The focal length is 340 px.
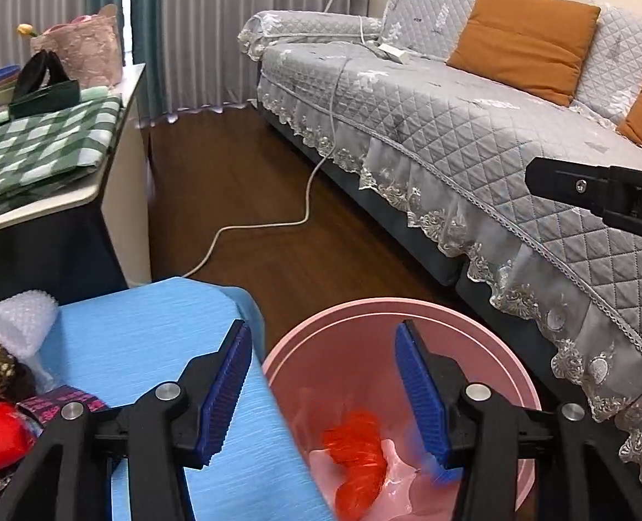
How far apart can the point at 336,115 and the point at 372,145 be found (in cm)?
18.9

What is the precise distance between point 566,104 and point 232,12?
5.809 ft

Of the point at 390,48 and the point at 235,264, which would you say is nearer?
the point at 235,264

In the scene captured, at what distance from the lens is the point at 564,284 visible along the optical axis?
15.40 inches

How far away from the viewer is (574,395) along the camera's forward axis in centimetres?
40.4

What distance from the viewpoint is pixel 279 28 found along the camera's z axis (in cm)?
126.3

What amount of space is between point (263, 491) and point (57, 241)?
0.237 meters

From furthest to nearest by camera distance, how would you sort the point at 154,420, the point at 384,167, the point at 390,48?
the point at 390,48 → the point at 384,167 → the point at 154,420

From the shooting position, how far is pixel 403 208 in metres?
0.707

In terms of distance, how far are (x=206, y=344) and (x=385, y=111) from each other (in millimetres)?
610

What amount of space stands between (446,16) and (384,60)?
528 millimetres

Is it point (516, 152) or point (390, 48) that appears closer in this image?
point (516, 152)

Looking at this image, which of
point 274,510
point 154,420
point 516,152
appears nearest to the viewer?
point 154,420

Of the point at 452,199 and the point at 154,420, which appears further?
the point at 452,199

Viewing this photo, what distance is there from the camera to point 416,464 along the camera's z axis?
16.47 inches

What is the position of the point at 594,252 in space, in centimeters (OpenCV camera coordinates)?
(35.4, -0.5, 33.4)

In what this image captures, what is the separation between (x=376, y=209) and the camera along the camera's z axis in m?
0.818

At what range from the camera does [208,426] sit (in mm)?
69

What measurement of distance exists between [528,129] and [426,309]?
0.333m

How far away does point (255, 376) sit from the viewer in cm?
22.2

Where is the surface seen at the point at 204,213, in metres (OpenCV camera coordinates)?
(-0.335, -0.132, 0.928)

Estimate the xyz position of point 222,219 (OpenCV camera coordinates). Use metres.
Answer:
(-0.275, -0.113, 0.910)

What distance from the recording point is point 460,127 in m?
0.502
